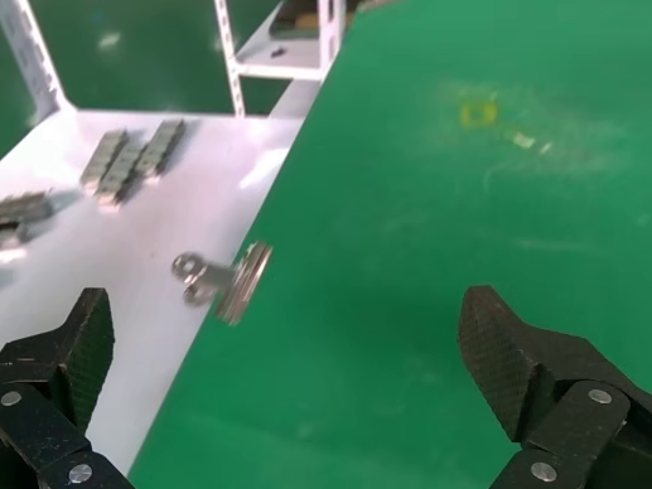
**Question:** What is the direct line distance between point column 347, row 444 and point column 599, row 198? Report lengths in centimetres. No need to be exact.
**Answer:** 27 centimetres

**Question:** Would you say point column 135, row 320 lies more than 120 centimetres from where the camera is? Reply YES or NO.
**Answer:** NO

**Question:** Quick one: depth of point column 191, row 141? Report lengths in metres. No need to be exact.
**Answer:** 0.69 metres

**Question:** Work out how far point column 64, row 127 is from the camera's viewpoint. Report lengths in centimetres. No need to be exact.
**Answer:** 73 centimetres

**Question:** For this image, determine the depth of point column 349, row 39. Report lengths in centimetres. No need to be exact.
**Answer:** 63 centimetres

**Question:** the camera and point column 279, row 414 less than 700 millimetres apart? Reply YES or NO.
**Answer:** YES

